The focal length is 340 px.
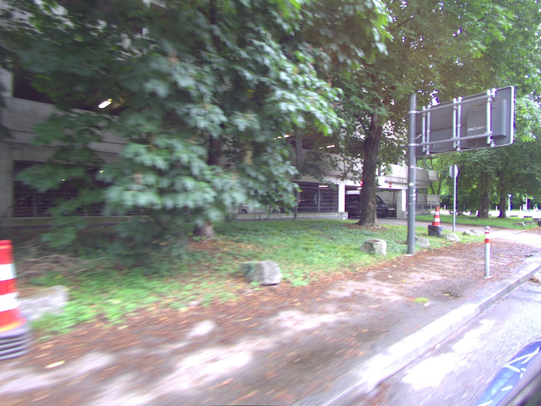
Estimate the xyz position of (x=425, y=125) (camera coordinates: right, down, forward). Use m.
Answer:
(4.15, -2.00, 9.36)

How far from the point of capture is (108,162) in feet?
15.4

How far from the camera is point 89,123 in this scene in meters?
5.25

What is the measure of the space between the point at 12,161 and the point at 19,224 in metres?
1.68

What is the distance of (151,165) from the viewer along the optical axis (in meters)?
4.17

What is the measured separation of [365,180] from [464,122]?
5.10 meters

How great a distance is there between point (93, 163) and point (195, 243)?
2.65 metres

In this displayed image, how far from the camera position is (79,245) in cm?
653

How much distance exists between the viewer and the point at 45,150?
917 centimetres

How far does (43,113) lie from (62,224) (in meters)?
5.52

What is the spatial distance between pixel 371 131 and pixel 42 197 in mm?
11106

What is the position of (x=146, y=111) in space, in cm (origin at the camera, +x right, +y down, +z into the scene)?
(-159, -113, 420)

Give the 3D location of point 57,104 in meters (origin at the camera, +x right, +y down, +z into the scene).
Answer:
(-3.37, -1.51, 5.06)

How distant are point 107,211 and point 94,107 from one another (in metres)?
2.56

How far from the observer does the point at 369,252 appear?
8475 millimetres

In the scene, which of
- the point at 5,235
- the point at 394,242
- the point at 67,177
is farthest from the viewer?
the point at 394,242

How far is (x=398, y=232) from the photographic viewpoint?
488 inches

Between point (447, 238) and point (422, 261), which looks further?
point (447, 238)

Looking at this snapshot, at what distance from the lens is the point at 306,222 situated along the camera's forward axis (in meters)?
14.3

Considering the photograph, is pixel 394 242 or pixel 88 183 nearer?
pixel 88 183

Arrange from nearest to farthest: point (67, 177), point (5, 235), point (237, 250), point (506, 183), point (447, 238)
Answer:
point (67, 177) < point (237, 250) < point (5, 235) < point (447, 238) < point (506, 183)

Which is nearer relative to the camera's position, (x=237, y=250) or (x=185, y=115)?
(x=185, y=115)

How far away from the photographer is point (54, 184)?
499 centimetres
